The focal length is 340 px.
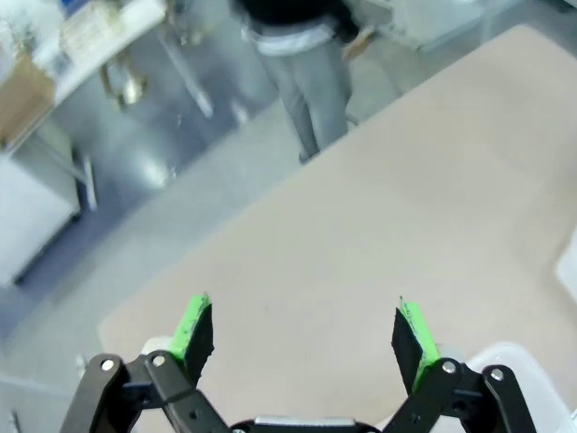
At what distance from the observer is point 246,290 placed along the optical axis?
517 millimetres

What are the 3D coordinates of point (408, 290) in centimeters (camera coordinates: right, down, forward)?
(16.8, 10.3, 44.5)

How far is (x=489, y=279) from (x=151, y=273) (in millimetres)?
1541

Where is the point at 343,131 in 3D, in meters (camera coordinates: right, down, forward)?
(0.206, -0.323, 1.243)

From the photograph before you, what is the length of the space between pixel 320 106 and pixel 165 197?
107.4 cm

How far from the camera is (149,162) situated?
6.437 ft

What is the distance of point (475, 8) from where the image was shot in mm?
1674

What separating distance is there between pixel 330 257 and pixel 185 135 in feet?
5.676

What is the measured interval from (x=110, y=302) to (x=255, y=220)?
1.432m

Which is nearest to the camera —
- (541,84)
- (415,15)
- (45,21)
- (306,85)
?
(541,84)

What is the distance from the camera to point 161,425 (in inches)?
17.86

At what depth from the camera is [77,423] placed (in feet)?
0.208

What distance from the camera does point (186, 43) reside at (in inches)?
98.90

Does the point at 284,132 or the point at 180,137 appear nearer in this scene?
the point at 284,132

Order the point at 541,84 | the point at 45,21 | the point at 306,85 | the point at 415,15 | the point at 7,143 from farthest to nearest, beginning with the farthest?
1. the point at 45,21
2. the point at 415,15
3. the point at 7,143
4. the point at 306,85
5. the point at 541,84

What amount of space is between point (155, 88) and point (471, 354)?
2628mm

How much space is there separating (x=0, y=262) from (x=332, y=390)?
2.342 m

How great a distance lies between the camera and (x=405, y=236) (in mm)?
480

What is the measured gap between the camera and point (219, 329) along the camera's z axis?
0.501 m

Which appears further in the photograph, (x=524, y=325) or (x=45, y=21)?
(x=45, y=21)

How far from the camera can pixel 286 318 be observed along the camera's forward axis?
0.480 metres

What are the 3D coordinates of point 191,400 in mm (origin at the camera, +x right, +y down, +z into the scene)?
(-26, 49, 78)
